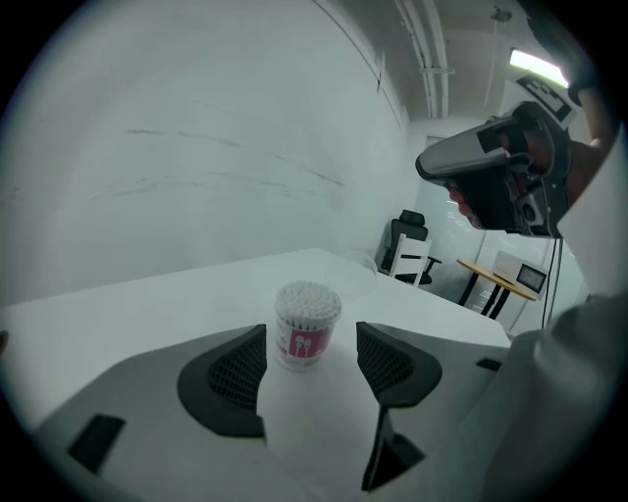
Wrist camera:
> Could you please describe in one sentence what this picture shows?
A gripper's two dark-tipped fingers are positioned around a clear tub of cotton swabs on a white table, with another handheld device at the right and chairs in the background.
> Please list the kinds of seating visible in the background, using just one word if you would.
Chairs
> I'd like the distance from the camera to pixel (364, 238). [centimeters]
136.4 centimetres
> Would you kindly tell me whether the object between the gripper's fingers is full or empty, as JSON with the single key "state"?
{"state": "full"}
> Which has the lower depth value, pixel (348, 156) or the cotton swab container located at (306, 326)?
the cotton swab container located at (306, 326)
